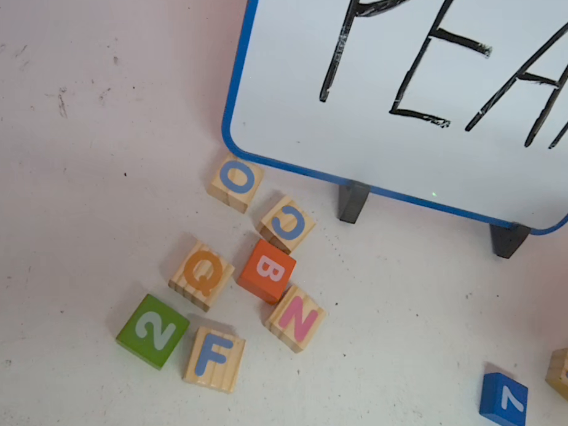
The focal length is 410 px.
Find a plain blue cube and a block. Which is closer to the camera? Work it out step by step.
Plain blue cube: pixel (504, 395), depth ≈ 30.4 cm
Block: pixel (157, 326), depth ≈ 23.7 cm
Comparison: 23.7 < 30.4
Answer: block
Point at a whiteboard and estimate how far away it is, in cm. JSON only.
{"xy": [472, 47], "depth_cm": 25.6}
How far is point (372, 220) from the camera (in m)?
0.332
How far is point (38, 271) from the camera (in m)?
0.239
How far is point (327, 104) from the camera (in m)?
0.271
